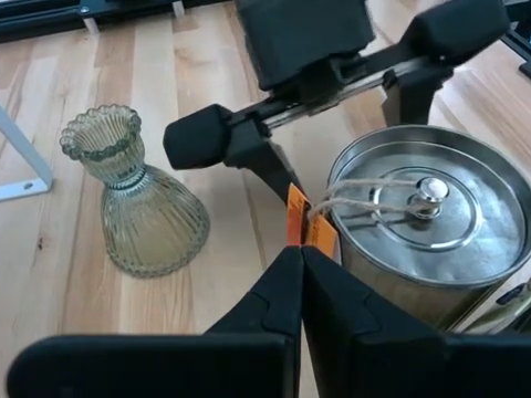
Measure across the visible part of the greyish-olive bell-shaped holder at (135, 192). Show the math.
Actual size ≈ 10.9 cm
Opposite edges: (101, 105), (174, 271)
Size in pixels = sqrt((174 - 101)^2 + (271 - 105)^2) = 181 px
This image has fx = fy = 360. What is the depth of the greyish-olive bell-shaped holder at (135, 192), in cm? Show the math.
Depth = focal length * actual size / size in pixels = 360 * 10.9 / 181 = 21.7 cm
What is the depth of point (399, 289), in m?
0.133
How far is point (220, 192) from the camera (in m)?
0.273
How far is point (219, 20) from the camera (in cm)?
45.0
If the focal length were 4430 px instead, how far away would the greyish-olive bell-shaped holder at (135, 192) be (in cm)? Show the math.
Depth = focal length * actual size / size in pixels = 4430 * 10.9 / 181 = 266.8 cm
